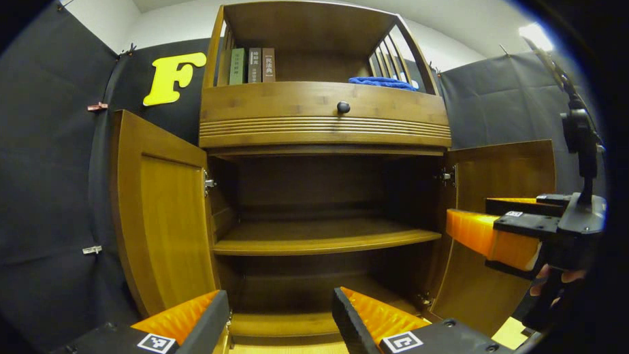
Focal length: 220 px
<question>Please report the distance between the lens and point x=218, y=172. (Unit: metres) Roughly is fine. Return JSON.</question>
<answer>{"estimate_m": 0.48}</answer>
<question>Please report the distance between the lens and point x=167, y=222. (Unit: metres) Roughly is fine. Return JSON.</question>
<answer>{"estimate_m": 0.20}</answer>
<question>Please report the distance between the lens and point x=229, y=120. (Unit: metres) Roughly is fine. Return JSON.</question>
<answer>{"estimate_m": 0.39}</answer>
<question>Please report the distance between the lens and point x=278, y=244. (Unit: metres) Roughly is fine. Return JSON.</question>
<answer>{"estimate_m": 0.44}</answer>
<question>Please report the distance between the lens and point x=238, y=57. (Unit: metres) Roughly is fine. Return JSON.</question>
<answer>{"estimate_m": 0.61}</answer>
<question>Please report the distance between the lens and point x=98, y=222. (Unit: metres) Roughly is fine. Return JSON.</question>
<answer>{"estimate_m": 0.56}</answer>
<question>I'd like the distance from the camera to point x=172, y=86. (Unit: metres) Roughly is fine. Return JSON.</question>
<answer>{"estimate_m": 0.74}</answer>
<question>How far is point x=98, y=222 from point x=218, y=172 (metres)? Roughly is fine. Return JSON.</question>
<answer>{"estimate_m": 0.72}</answer>
